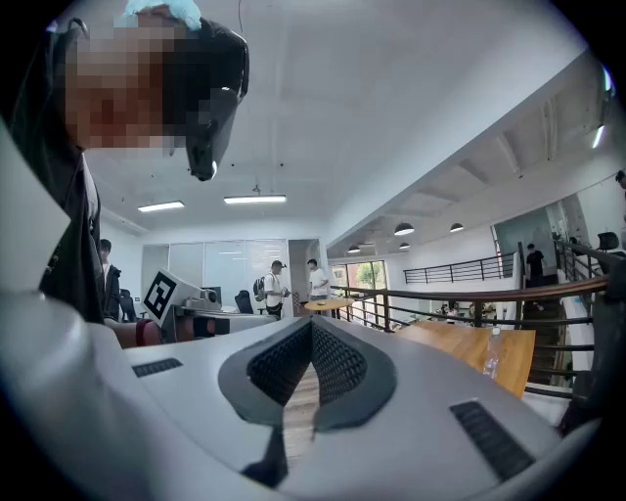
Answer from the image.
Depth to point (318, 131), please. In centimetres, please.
222.4 cm
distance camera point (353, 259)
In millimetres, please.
7415 mm
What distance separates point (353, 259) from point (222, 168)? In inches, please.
260.6 in
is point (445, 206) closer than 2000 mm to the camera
No
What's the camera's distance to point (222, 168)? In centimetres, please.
266.2 cm
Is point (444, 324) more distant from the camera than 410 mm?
Yes
